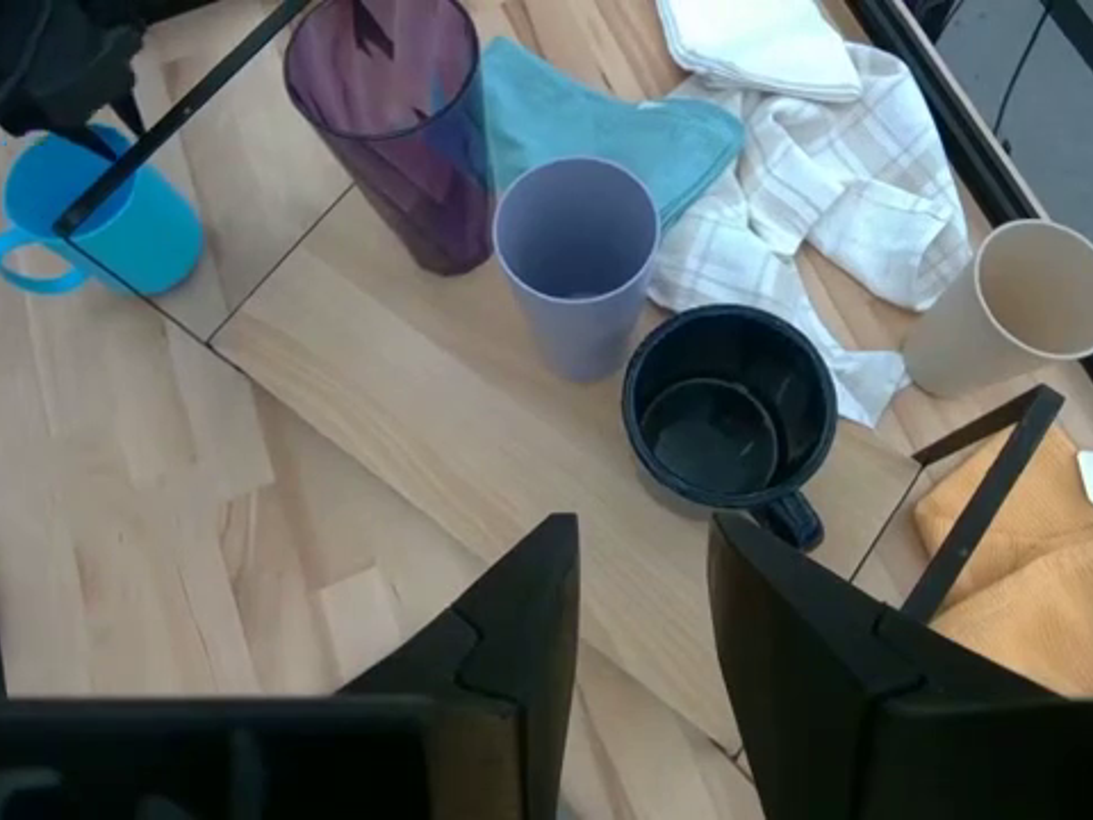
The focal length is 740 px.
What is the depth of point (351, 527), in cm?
47.7
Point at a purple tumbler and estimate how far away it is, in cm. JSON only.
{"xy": [385, 89], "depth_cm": 39.2}
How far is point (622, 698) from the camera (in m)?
0.428
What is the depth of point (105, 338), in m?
0.523
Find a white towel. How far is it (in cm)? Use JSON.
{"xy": [759, 44], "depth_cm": 53.9}
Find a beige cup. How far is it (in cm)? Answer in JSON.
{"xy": [1028, 310], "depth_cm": 44.3}
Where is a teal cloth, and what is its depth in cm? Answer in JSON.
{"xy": [672, 137], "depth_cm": 48.7}
